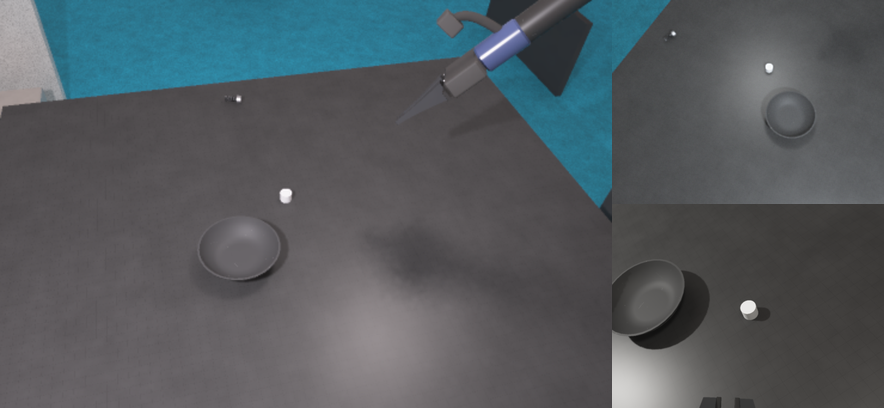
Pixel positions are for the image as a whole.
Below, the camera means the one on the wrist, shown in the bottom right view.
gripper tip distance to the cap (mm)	259
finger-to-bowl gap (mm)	373
